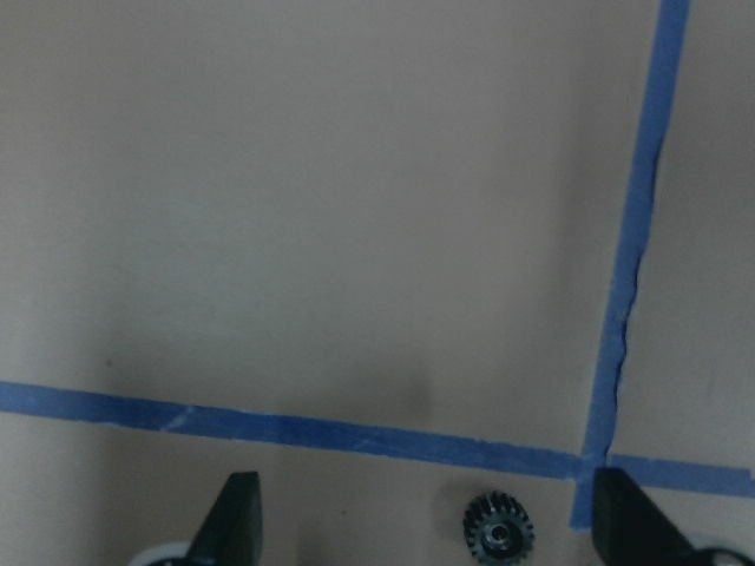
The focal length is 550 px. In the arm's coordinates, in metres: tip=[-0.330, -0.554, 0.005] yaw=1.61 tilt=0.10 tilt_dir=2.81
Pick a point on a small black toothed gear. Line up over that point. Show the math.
Small black toothed gear: pixel (499, 531)
Where the gripper would land: (418, 462)
Offset right in the picture ≈ 0.025 m
Offset up in the picture ≈ -0.022 m
Picture right, in the arm's axes = (cos(yaw), sin(yaw)) = (cos(1.61), sin(1.61)) = (-0.039, 0.999)
Picture up, in the arm's axes = (-sin(yaw), cos(yaw)) = (-0.999, -0.039)
Move = offset right × picture right + offset up × picture up = 0.025 × (-0.039, 0.999) + (-0.022) × (-0.999, -0.039) = (0.021, 0.026) m
Goal = tip + move = (-0.330, -0.554) + (0.021, 0.026) = (-0.309, -0.528) m
Distance to move = √(0.021² + 0.026²) = 0.033 m
Lined up already (within 0.02 m)? 0.033 ≥ 0.02, so no
